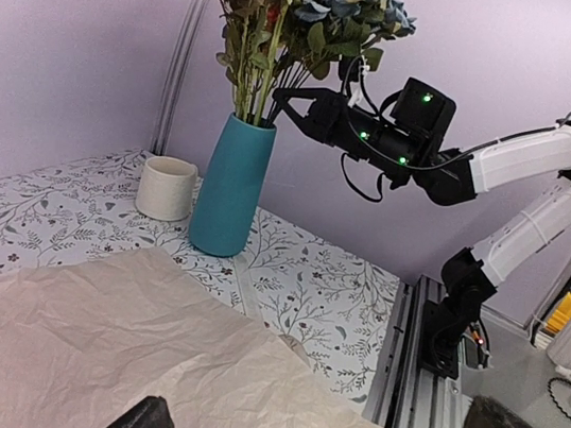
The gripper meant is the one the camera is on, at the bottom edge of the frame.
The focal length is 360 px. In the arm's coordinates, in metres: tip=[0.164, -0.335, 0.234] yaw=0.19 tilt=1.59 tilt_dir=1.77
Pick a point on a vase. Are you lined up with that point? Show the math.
Vase: pixel (227, 202)
Spot straight below the gripper: below the image
Offset right in the image ≈ -0.094 m
Offset up in the image ≈ 0.419 m
Image right, in the arm's axes = (cos(yaw), sin(yaw)) = (cos(0.19), sin(0.19)) = (0.982, 0.189)
Image up, in the arm's axes = (-sin(yaw), cos(yaw)) = (-0.189, 0.982)
Move = offset right × image right + offset up × image up = -0.094 × (0.982, 0.189) + 0.419 × (-0.189, 0.982) = (-0.171, 0.394) m
New position = tip + move = (0.164, -0.335) + (-0.171, 0.394) = (-0.007, 0.059) m
Length of the move = √((-0.171)² + 0.394²) = 0.430 m
Lined up (within 0.02 m)? 0.430 ≥ 0.02, so no
